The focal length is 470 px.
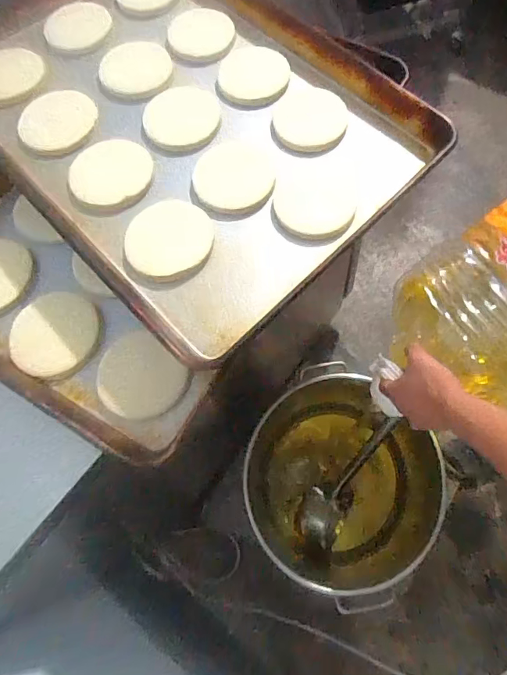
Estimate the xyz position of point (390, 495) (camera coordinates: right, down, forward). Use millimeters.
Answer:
(349, 378, 1199)

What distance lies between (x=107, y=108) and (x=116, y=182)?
126mm

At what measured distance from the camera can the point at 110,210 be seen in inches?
21.45

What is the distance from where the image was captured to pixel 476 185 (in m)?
1.368

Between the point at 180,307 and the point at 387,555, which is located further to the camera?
the point at 387,555

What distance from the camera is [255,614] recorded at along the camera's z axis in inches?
45.77

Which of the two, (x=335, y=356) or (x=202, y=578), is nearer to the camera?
(x=202, y=578)

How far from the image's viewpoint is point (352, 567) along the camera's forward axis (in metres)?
1.125

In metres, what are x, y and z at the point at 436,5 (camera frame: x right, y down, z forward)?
(0.634, -1.156, 1.409)

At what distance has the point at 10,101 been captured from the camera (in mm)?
615

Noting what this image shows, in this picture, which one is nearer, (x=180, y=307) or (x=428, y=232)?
(x=180, y=307)

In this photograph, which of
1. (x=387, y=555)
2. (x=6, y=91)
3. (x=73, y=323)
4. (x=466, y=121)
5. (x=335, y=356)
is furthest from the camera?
(x=466, y=121)

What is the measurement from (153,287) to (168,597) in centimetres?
87.5

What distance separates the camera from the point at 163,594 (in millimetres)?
1136

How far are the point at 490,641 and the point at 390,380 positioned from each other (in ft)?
2.811

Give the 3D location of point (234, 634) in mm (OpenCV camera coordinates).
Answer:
(-28, 624, 1129)

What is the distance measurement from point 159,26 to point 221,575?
44.41 inches

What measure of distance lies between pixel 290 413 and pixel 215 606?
1.450ft

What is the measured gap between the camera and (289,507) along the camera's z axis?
45.62 inches

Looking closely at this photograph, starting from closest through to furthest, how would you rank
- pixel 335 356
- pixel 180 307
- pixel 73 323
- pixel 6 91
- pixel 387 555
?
1. pixel 180 307
2. pixel 73 323
3. pixel 6 91
4. pixel 387 555
5. pixel 335 356

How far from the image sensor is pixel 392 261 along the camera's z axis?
1.360 metres

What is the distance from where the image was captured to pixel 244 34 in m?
0.597

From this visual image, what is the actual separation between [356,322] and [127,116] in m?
0.914
